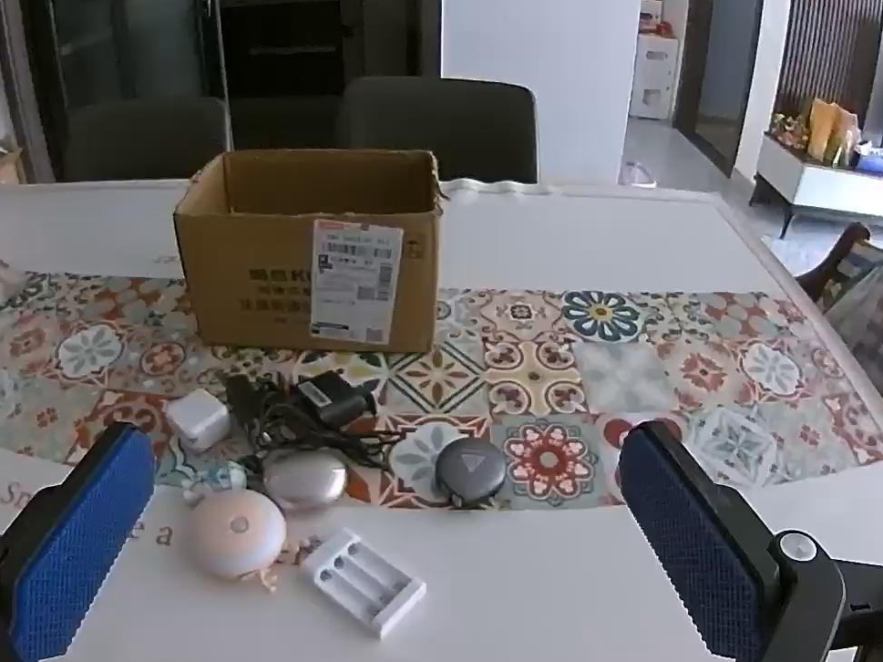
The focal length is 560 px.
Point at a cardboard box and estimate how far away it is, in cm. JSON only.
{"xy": [289, 240], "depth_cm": 47.4}
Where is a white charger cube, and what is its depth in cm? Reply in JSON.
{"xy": [198, 417], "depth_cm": 43.5}
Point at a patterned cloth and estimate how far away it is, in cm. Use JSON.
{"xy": [552, 376], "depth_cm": 51.1}
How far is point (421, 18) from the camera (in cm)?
152.3
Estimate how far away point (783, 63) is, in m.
2.098
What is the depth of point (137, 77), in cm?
179.5
